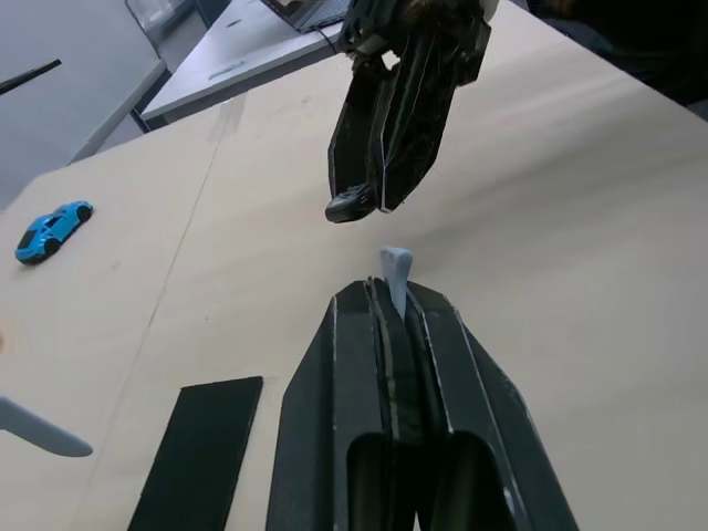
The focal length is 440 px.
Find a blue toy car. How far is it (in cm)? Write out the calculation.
Pixel: (48, 232)
Edges: (20, 262), (79, 201)
Apparent size = √((79 - 20)² + (262 - 201)²) = 85 px
Physical size ≈ 9.5 cm
Distance = focal length × physical size / apparent size = 440 × 9.5 / 85 = 49.2 cm
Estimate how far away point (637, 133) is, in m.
0.277
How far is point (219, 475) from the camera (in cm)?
20.9
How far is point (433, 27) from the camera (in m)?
0.174
